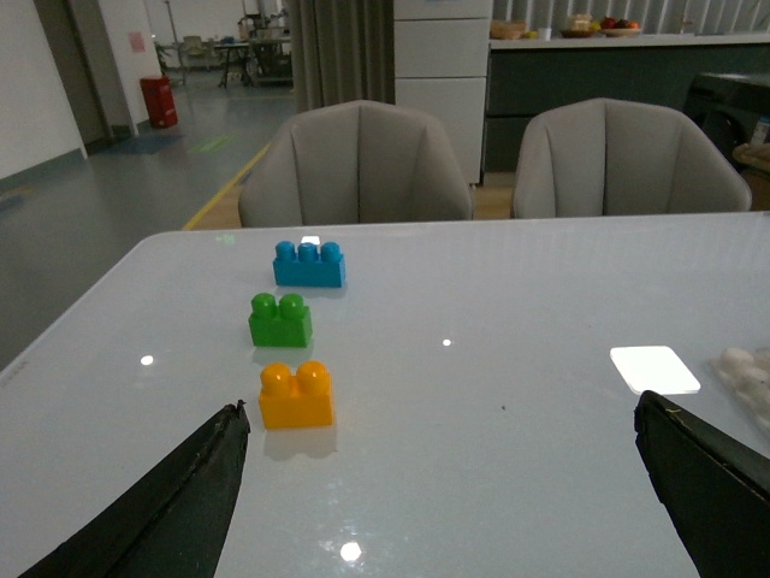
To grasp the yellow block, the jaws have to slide left.
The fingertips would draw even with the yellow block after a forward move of 24.5 centimeters.
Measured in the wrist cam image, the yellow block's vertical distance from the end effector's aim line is 22.2 centimeters down.
